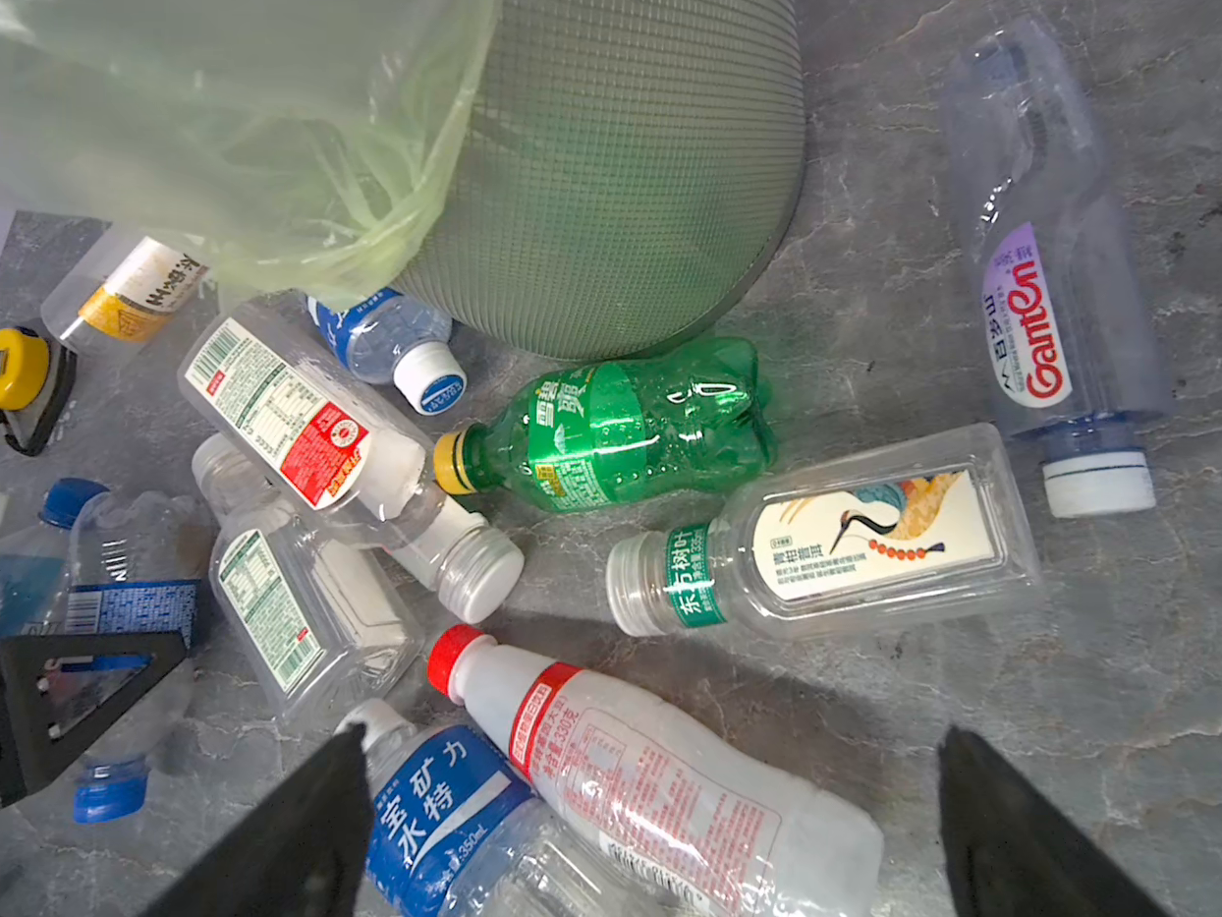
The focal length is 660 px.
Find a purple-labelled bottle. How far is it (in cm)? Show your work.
Pixel: (1083, 386)
Opposite edges: (995, 34), (1110, 513)
Size in the image = sqrt((1110 - 995)^2 + (513 - 34)^2) = 493 px
Physical size ≈ 17.9 cm
Depth = focal length * physical size / size in the image = 660 * 17.9 / 493 = 24.0 cm
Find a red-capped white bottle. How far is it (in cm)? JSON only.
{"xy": [755, 845], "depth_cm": 22.1}
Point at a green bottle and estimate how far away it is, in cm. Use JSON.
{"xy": [618, 431], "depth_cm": 27.4}
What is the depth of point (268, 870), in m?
0.07
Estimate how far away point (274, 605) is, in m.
0.31
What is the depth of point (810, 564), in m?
0.23
